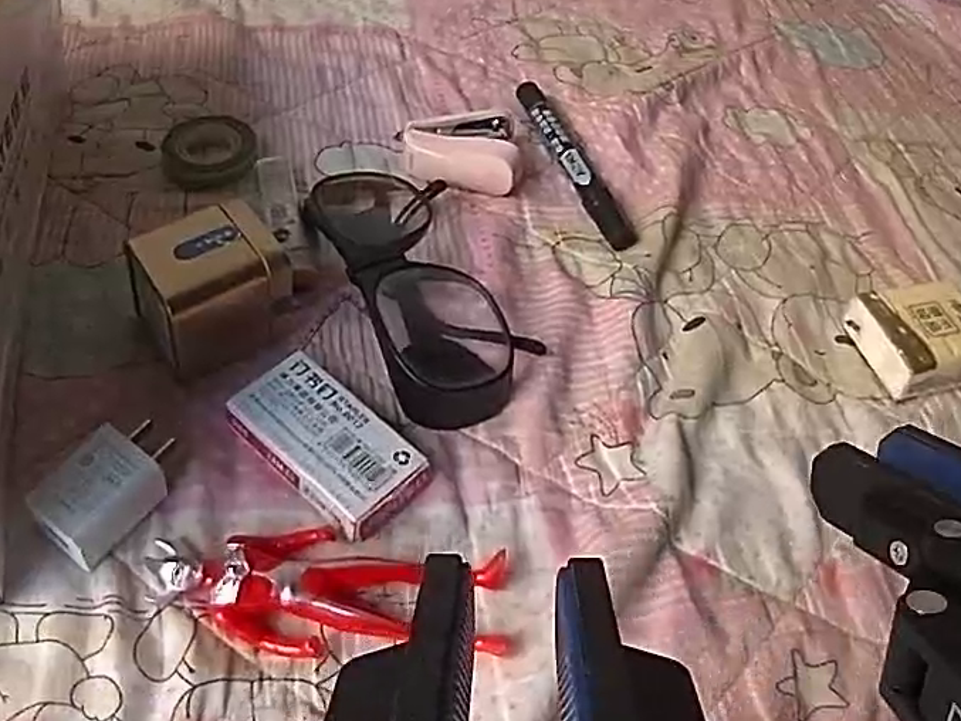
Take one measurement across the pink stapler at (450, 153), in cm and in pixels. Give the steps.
True size ≈ 5.7 cm
Edge pixels: (403, 153), (518, 153)
Size in the image = 518 - 403 = 115 px
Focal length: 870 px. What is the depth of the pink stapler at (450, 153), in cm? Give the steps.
Distance = focal length · true size / size in the image = 870 · 5.7 / 115 = 43.1 cm
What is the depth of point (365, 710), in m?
0.09
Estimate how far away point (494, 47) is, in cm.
52.7
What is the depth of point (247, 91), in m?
0.45
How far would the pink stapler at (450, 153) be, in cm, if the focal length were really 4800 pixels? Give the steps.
Distance = focal length · true size / size in the image = 4800 · 5.7 / 115 = 237.9 cm
